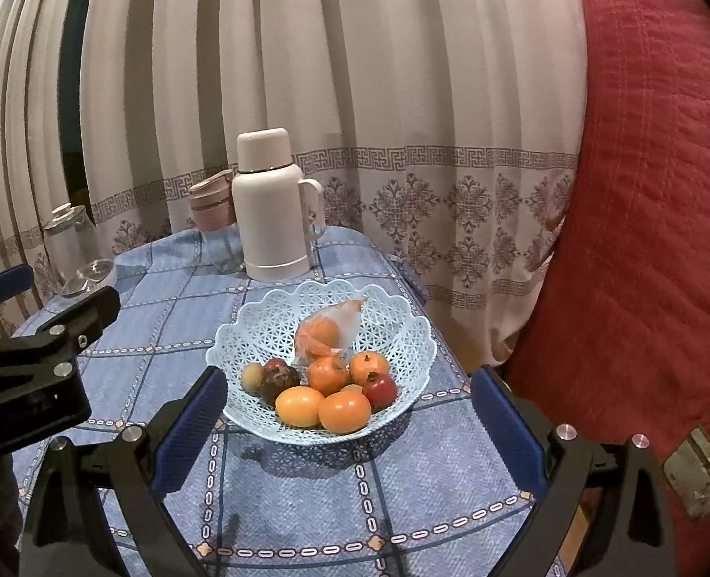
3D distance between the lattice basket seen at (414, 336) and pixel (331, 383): 9.7 centimeters
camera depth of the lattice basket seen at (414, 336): 30.2 centimeters
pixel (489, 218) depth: 72.1 centimeters
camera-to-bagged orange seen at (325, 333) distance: 28.7 centimeters
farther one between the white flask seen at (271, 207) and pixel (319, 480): The white flask seen at (271, 207)
